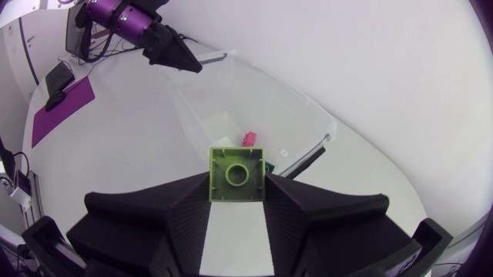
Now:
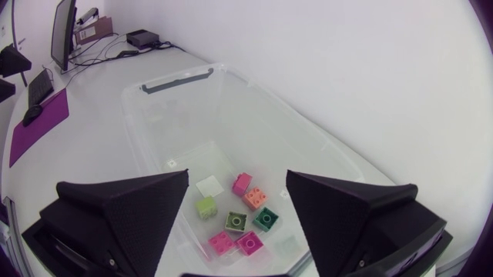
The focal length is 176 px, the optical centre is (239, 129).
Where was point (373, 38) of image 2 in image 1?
[357, 27]
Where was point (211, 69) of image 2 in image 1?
[225, 54]
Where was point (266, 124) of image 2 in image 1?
[266, 92]
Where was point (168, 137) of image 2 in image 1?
[191, 106]
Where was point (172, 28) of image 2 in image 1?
[185, 21]
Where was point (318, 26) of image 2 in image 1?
[311, 19]
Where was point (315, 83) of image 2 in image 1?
[310, 67]
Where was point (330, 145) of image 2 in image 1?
[310, 101]
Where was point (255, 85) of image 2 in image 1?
[257, 64]
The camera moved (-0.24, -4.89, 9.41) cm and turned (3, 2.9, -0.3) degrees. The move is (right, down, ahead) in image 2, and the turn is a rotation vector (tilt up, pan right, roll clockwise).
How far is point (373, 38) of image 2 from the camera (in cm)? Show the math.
Same point in image 1: (357, 27)
Lens distortion: too large to triangulate
Depth by eye ≈ 28.1 cm
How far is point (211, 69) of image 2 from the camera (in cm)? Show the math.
Same point in image 1: (225, 54)
Lens distortion: too large to triangulate
Depth by eye ≈ 27.6 cm
